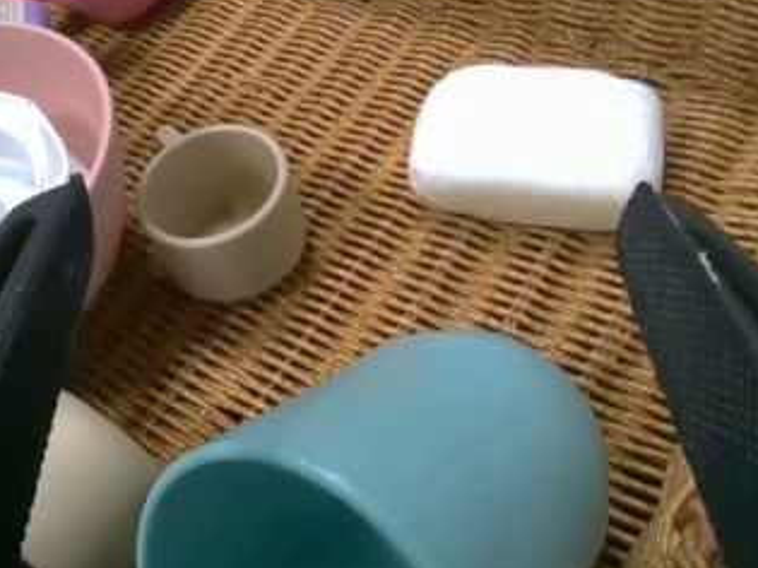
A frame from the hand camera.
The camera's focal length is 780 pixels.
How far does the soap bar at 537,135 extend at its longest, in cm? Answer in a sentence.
I'd guess 8.3 cm.
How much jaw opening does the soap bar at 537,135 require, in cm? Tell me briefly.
The soap bar at 537,135: about 5.4 cm.
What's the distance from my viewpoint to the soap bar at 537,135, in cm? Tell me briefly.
Roughly 26.7 cm from the viewpoint.
